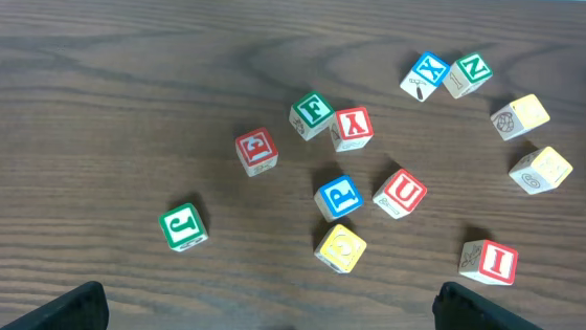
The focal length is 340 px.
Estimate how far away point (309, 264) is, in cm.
30.8
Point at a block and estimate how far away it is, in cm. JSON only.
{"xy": [488, 264], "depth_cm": 28.4}
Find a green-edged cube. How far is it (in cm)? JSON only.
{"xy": [180, 222], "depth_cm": 28.4}
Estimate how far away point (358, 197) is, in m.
0.296
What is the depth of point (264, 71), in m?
0.360
